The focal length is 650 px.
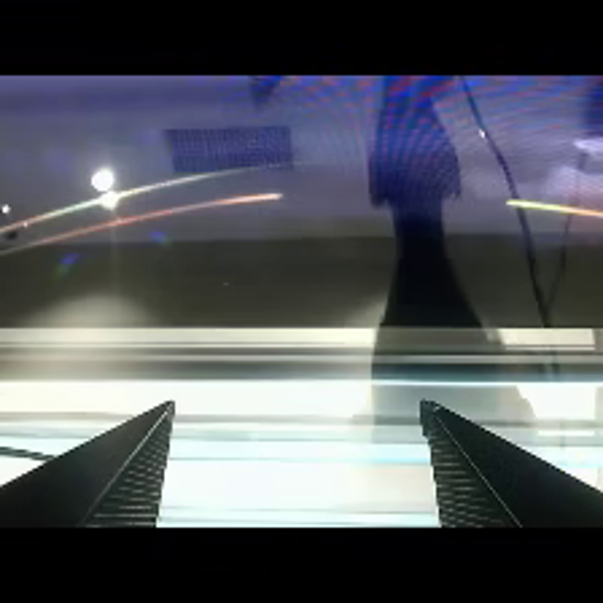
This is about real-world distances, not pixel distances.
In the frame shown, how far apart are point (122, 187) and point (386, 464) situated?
0.685ft

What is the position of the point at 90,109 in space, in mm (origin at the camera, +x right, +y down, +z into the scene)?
(-69, -74, 234)

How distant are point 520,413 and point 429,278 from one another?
0.098 m

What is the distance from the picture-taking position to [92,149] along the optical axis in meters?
0.245

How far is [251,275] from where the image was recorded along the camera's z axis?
278 mm

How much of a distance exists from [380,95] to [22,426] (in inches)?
11.06

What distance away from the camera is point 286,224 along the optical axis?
0.258 m

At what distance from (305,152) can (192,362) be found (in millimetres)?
130

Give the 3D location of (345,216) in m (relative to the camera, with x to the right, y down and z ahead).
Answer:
(0.025, -0.037, 0.252)

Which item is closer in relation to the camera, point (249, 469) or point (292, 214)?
point (292, 214)

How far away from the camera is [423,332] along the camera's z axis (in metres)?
0.290

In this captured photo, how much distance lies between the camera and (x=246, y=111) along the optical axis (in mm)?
226

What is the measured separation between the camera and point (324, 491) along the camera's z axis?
0.386m

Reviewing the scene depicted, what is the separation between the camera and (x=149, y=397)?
1.125ft

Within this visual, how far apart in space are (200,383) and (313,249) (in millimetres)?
106

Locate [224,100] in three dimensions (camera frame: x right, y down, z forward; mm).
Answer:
(-20, -73, 225)

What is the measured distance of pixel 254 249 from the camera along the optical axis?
268 millimetres

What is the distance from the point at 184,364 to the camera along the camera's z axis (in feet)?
1.059

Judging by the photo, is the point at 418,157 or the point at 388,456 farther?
the point at 388,456

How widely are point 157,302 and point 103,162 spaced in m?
0.072

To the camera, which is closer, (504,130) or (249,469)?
(504,130)
